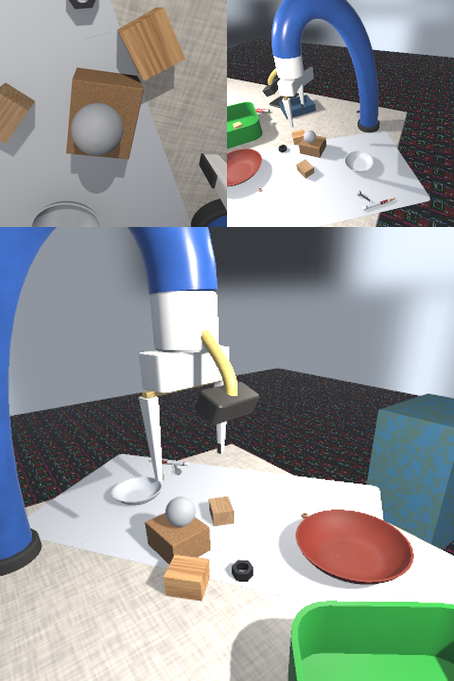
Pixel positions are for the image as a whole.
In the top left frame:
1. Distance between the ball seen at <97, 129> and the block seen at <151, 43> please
Close to 8.8cm.
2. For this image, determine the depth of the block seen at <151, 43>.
19.3cm or so.
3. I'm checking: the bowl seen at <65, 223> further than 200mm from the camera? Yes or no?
Yes.
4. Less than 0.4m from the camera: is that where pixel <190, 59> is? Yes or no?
Yes.
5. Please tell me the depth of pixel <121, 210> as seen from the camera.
I'd estimate 31.8cm.
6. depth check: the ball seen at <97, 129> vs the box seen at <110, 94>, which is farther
My answer is the box.
